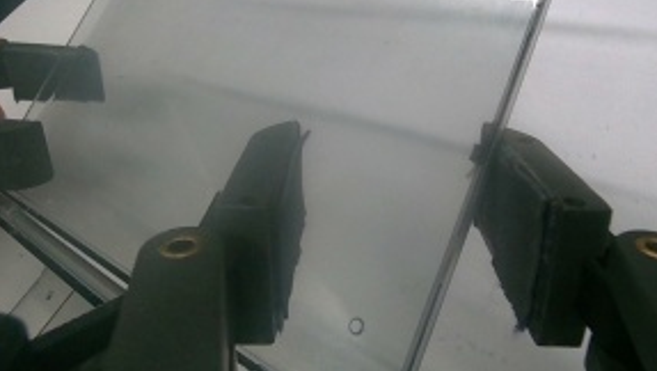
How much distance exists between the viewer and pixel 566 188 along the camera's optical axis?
75mm

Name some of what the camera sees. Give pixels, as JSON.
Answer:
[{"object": "lid", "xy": [326, 49]}]

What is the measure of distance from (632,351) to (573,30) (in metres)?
0.143

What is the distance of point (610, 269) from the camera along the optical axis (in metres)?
0.069

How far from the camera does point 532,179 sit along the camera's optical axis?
0.256 ft

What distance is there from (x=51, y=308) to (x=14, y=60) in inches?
4.11

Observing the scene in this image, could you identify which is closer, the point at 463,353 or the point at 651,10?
the point at 463,353

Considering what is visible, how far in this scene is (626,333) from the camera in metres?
0.063

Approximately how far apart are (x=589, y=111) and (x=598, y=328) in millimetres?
103

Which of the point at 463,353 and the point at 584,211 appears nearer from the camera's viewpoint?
the point at 584,211

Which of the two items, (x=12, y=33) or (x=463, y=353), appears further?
(x=12, y=33)

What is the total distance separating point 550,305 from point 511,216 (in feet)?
0.055

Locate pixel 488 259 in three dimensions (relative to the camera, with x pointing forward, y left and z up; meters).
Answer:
(0.139, -0.045, -0.021)

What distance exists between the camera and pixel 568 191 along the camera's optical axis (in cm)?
7.4

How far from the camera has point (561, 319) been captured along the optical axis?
0.075 meters

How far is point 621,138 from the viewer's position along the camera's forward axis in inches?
5.59

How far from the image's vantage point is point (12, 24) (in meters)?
0.409

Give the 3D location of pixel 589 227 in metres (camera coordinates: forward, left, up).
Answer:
(0.070, -0.038, -0.006)
